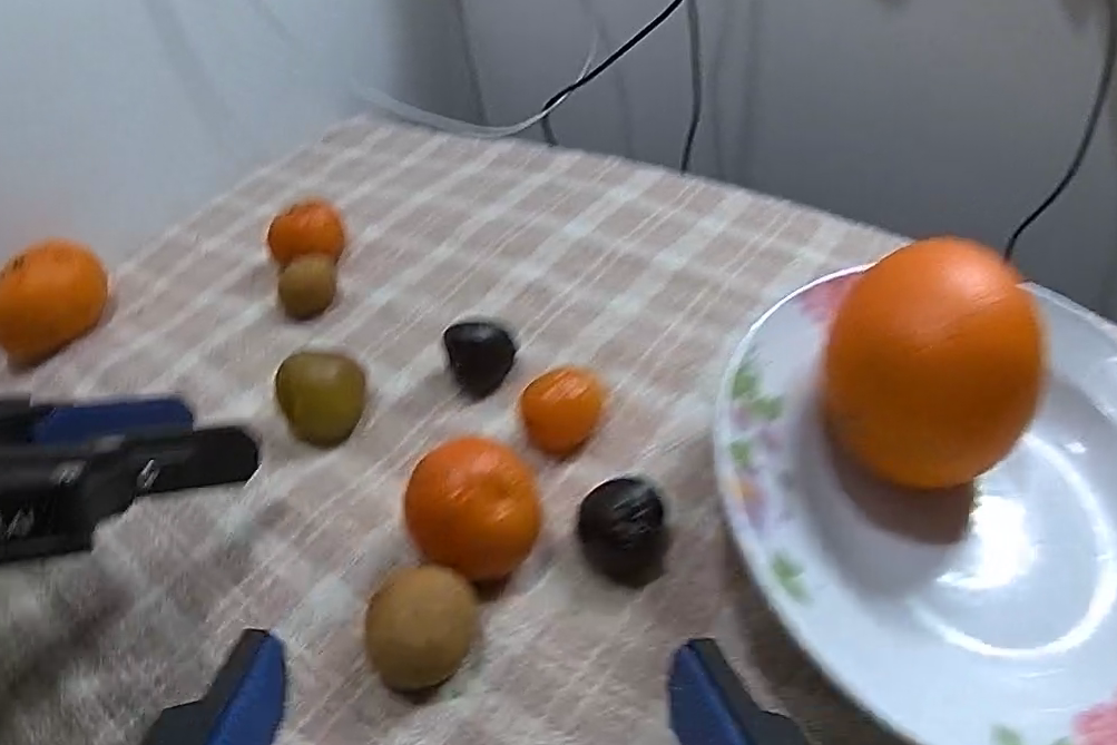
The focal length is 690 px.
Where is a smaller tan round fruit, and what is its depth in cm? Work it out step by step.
Location: (424, 608)
Opposite edges: (420, 567), (420, 689)
Span in pixels = 689 - 567 = 122 px
Physical span ≈ 3.0 cm
Depth = focal length × physical span / span in pixels = 690 × 3.0 / 122 = 17.0 cm
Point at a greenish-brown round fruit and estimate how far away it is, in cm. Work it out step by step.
Location: (320, 391)
Opposite edges: (320, 351), (320, 445)
Span in pixels = 445 - 351 = 94 px
Physical span ≈ 3.2 cm
Depth = focal length × physical span / span in pixels = 690 × 3.2 / 94 = 23.5 cm
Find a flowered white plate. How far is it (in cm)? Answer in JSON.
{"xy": [1050, 623], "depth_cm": 13.2}
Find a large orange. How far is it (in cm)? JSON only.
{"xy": [939, 351], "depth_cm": 13.4}
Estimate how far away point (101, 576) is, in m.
0.212
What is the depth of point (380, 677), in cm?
17.1
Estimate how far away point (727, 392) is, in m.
0.173
